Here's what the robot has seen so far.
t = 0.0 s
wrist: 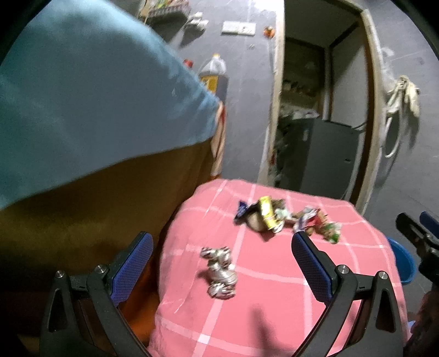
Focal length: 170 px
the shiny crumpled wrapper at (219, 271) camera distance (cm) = 15.6
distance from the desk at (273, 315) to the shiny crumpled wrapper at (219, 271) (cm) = 8.1
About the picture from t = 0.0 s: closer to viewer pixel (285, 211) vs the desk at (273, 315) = desk at (273, 315)
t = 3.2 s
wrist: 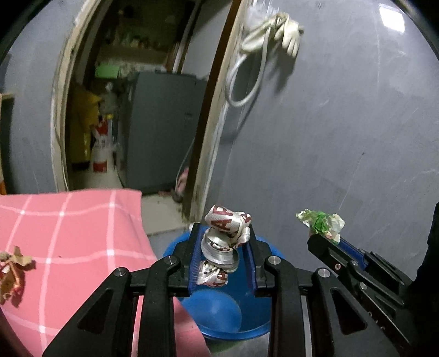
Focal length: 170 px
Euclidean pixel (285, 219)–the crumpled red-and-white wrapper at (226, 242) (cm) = 62.5
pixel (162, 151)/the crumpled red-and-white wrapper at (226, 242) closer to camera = crumpled red-and-white wrapper at (226, 242)
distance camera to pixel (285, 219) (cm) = 65.1
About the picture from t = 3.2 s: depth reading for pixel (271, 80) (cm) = 62.8
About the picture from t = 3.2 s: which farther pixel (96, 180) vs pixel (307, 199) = pixel (96, 180)
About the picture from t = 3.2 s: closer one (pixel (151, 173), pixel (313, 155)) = pixel (313, 155)
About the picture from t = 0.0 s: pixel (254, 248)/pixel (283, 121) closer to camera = pixel (254, 248)
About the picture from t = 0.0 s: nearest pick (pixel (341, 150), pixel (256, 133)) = pixel (256, 133)
